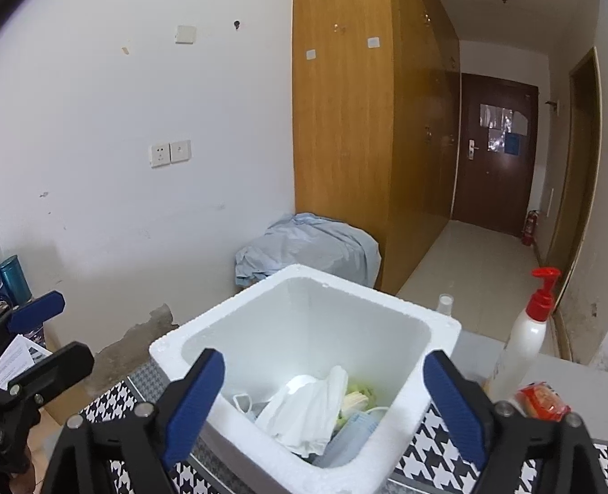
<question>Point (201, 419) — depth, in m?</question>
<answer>0.079</answer>
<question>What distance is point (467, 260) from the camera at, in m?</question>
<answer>2.261</answer>
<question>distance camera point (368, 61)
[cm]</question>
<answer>108.9</answer>
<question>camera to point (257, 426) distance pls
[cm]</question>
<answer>12.0</answer>
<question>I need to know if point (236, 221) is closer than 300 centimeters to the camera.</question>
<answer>yes</answer>
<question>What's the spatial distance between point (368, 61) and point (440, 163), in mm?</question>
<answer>1455</answer>
